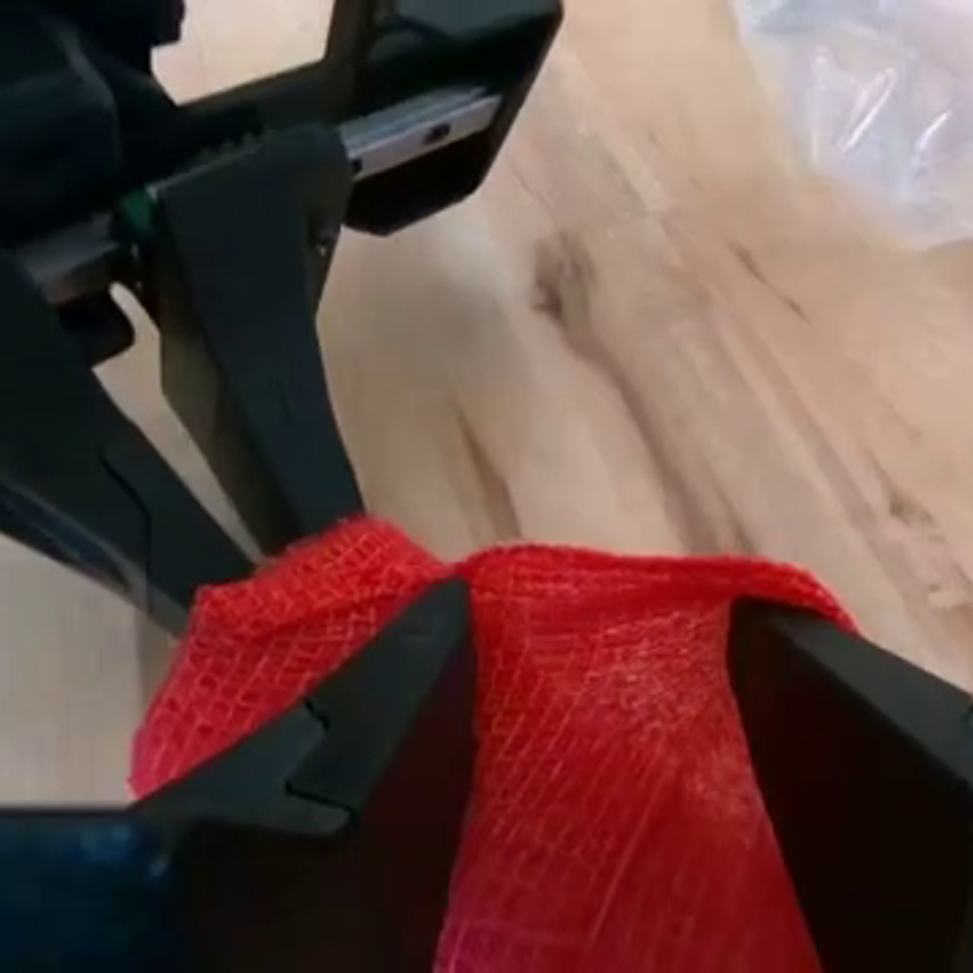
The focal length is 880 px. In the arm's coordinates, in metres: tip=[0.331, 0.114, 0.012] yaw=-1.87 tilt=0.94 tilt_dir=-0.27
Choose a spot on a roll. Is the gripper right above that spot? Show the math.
Roll: at (577, 717)
Spot straight below the gripper: (617, 630)
Gap right in the image ≈ -0.006 m
Gap up in the image ≈ -0.012 m
Image right, in the arm's axes = (cos(yaw), sin(yaw)) = (cos(-1.87), sin(-1.87)) = (-0.295, -0.956)
Image up, in the arm's axes = (-sin(yaw), cos(yaw)) = (0.956, -0.295)
Move = gap right × image right + gap up × image up = -0.006 × (-0.295, -0.956) + (-0.012) × (0.956, -0.295) = (-0.010, 0.009) m
Target = tip + move = (0.331, 0.114) + (-0.010, 0.009) = (0.321, 0.123) m
Distance to move = √((-0.010)² + 0.009²) = 0.013 m
Lined up (within 0.02 m)? 0.013 < 0.02, so yes
